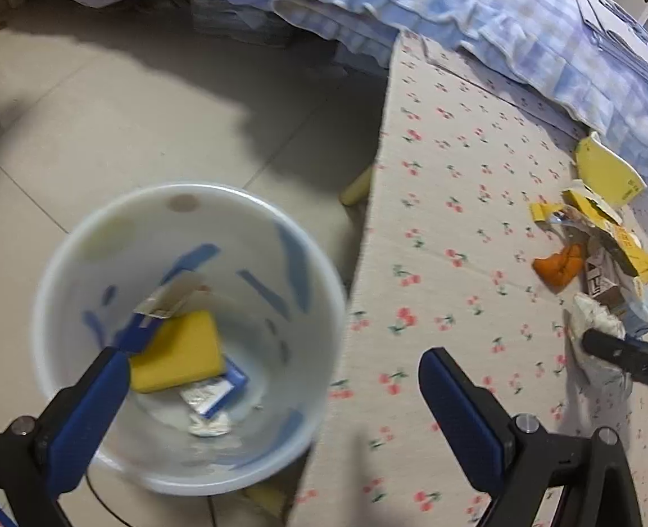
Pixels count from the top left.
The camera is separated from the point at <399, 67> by 12.4 inches.
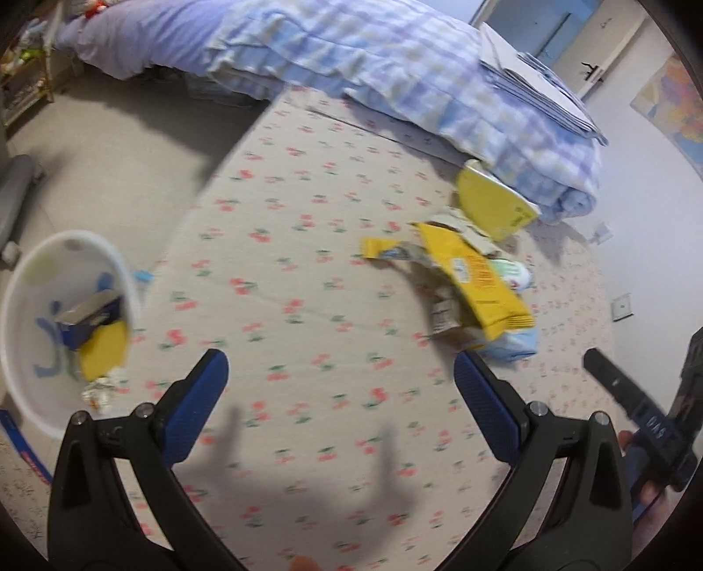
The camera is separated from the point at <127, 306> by 6.3 inches.
